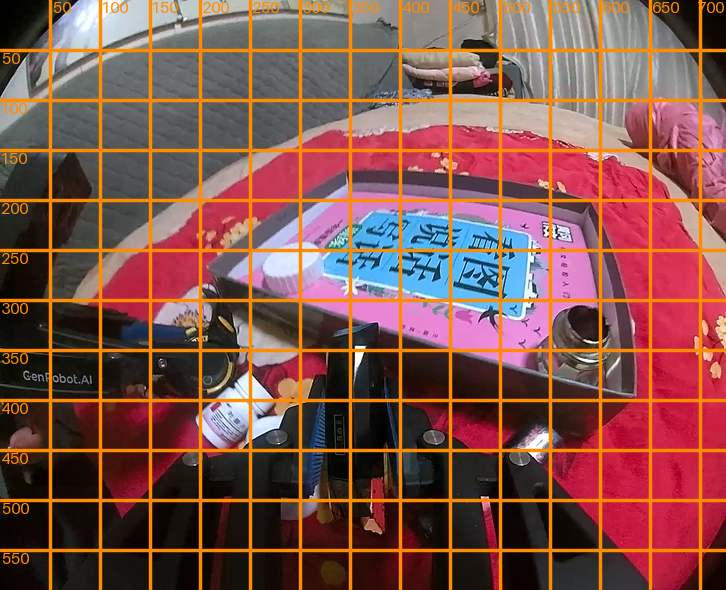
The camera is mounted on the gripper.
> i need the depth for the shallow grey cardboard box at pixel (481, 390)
The depth of the shallow grey cardboard box at pixel (481, 390) is 12.5 cm.
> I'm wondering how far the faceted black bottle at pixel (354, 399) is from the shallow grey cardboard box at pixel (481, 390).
From the shallow grey cardboard box at pixel (481, 390) to the faceted black bottle at pixel (354, 399) it is 6.8 cm.
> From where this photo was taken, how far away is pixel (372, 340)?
Seen from the camera, pixel (372, 340) lies at a depth of 10.6 cm.
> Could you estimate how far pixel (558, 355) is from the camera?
The estimated depth of pixel (558, 355) from the camera is 10.8 cm.
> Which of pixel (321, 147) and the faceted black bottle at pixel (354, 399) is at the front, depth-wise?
Looking at pixel (321, 147) and the faceted black bottle at pixel (354, 399), the camera sits closer to the faceted black bottle at pixel (354, 399).
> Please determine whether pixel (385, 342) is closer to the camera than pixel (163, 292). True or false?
true
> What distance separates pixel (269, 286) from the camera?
Measured from the camera, pixel (269, 286) is 22.2 cm away.
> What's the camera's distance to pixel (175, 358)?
Seen from the camera, pixel (175, 358) lies at a depth of 11.9 cm.
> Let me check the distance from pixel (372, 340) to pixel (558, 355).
Pixel (558, 355) lies at a distance from pixel (372, 340) of about 9.1 cm.
